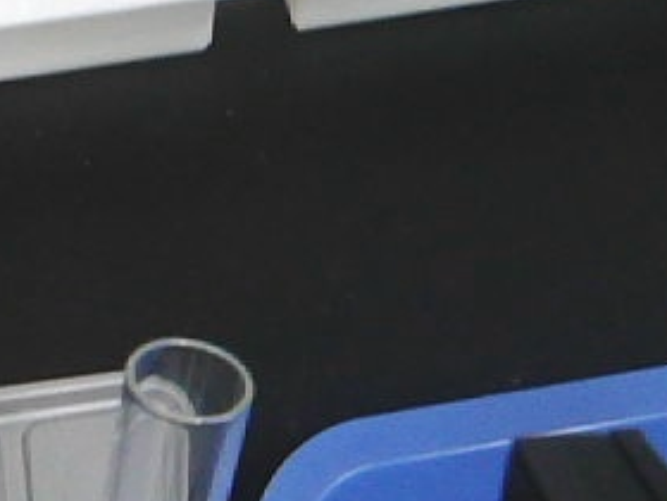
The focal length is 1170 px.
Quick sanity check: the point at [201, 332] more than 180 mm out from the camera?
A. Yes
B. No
A
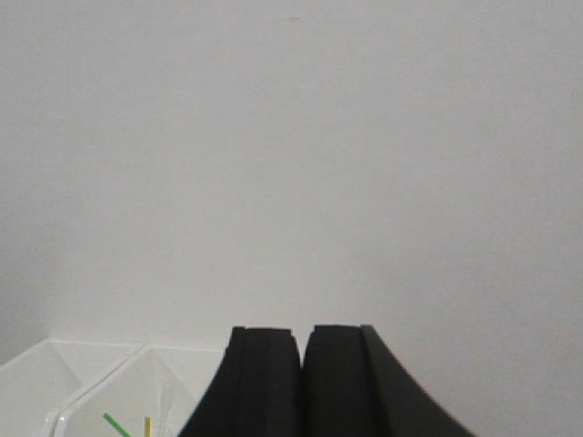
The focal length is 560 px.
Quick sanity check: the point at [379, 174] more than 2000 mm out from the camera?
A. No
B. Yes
A
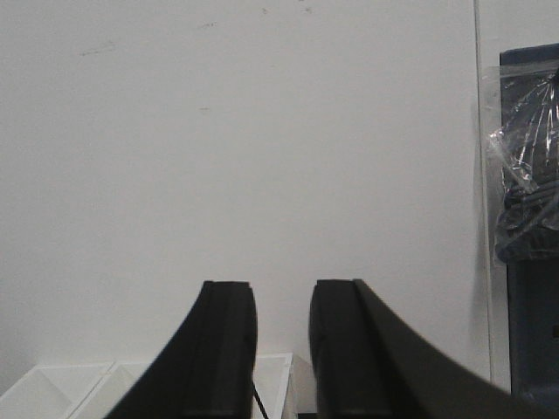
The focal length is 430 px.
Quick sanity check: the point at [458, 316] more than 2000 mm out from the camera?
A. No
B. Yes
A
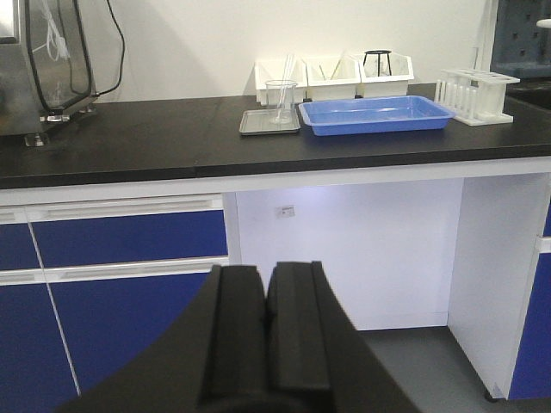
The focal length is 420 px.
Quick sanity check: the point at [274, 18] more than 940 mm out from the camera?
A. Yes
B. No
A
